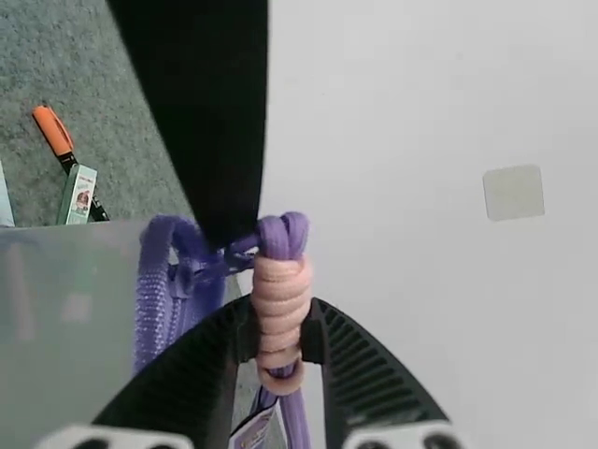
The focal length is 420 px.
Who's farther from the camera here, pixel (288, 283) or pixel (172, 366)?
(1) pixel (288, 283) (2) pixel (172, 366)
1
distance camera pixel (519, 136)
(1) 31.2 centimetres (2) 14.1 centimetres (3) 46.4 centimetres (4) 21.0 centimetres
3
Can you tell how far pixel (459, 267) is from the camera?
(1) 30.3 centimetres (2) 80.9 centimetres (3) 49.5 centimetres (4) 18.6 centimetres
3
